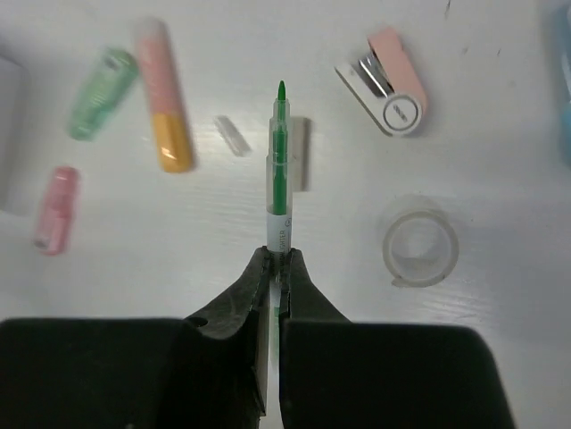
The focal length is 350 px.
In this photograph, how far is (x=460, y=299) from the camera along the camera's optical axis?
0.249m

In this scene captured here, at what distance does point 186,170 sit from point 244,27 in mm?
116

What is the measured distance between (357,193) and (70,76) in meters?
0.263

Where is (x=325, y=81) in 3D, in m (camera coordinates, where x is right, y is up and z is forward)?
(0.023, 0.092, 0.248)

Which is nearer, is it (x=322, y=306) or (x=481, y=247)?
(x=322, y=306)

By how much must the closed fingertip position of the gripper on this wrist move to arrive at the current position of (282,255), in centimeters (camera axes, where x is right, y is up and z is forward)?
(0.2, 0.3, -1.9)

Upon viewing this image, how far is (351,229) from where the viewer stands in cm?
26.0

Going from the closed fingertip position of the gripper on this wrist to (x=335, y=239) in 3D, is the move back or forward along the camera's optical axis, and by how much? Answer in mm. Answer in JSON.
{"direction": "forward", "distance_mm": 115}

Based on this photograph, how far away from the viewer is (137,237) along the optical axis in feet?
1.010

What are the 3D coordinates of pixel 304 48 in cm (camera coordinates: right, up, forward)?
(0.8, 11.6, 24.7)

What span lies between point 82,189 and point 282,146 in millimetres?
266

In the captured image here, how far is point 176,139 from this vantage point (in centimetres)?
27.0

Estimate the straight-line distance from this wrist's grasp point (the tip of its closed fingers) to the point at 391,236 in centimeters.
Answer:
12.8

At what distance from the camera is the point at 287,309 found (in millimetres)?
83

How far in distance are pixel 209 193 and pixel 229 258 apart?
0.056 meters

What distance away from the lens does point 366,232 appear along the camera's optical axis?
0.258 meters

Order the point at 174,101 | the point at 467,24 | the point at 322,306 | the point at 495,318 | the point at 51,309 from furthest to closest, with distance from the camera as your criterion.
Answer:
the point at 51,309 > the point at 174,101 > the point at 495,318 > the point at 467,24 > the point at 322,306

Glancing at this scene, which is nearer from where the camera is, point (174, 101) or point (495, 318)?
point (495, 318)

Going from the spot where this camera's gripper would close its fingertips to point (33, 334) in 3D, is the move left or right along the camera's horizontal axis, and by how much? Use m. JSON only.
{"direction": "left", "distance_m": 0.019}

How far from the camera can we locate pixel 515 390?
25.0cm

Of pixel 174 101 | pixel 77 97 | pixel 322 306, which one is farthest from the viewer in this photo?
pixel 77 97

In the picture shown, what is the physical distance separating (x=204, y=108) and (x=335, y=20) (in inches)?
4.55

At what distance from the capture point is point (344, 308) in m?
0.272

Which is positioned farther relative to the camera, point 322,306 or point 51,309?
point 51,309

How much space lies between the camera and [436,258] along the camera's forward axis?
0.248 meters

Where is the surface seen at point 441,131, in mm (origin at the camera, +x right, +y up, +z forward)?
(100, 54, 235)
